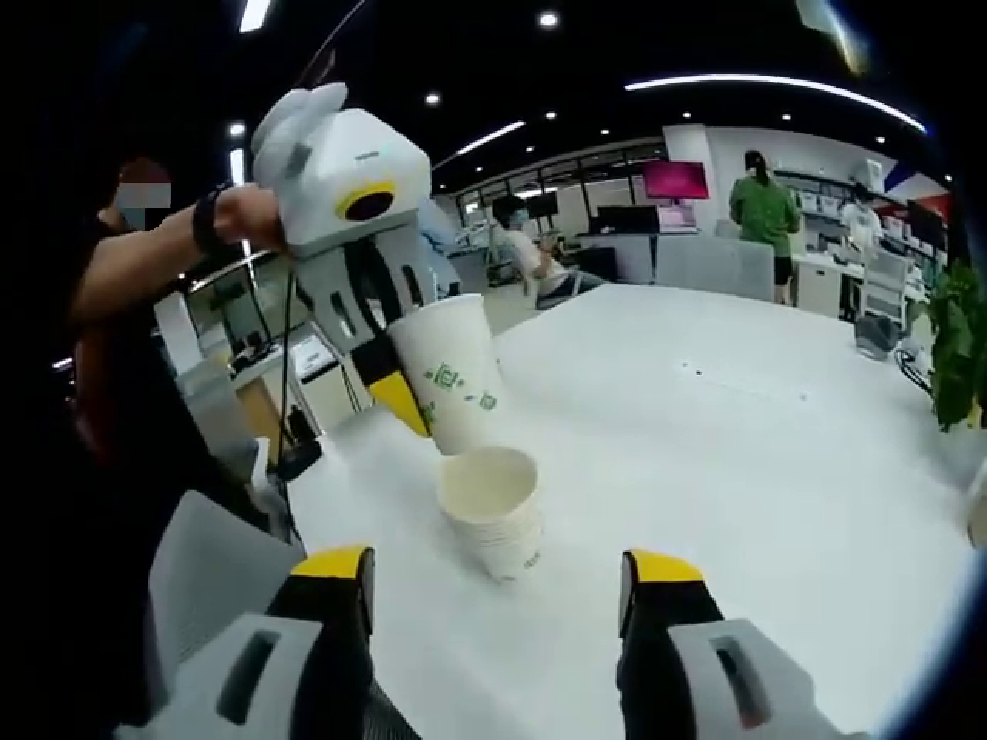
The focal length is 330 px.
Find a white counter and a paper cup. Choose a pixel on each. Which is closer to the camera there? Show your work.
White counter: pixel (725, 447), depth ≈ 31.8 cm
Paper cup: pixel (451, 376), depth ≈ 17.7 cm
Compare the depths: 17.7 < 31.8
Closer: paper cup
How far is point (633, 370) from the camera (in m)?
0.53
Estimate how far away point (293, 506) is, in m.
0.39
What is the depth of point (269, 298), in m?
4.39
